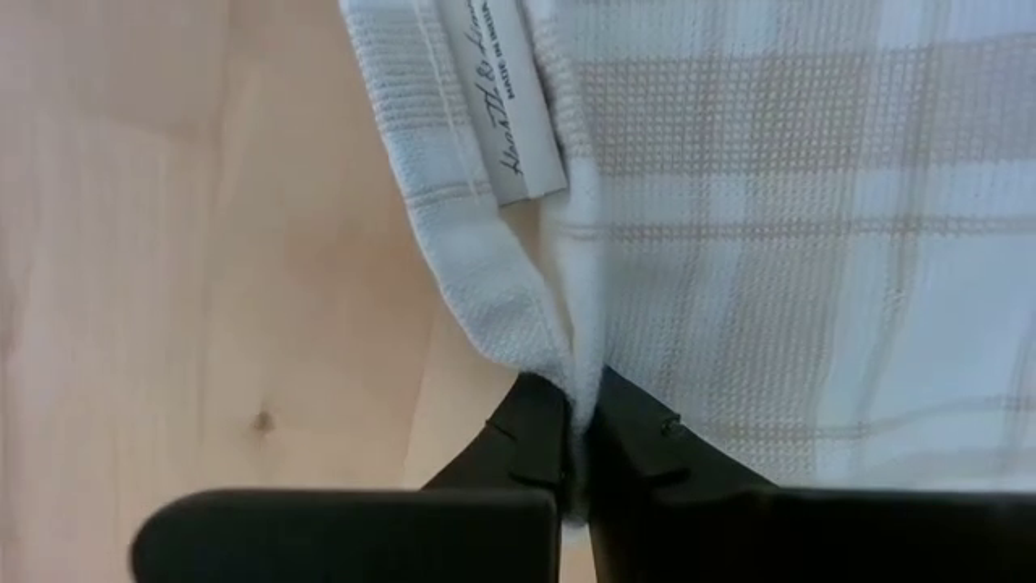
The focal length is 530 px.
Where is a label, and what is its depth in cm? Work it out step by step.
Location: (509, 135)
Edges: (468, 104), (540, 85)
Apparent size = sqrt((540 - 468)^2 + (104 - 85)^2) = 74 px
Real size ≈ 1.3 cm
Distance from the camera = focal length * real size / apparent size = 530 * 1.3 / 74 = 9.3 cm
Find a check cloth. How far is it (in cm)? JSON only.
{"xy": [789, 225], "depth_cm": 9.9}
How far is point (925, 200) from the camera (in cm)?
9.6
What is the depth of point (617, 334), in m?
0.105
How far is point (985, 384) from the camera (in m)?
0.105
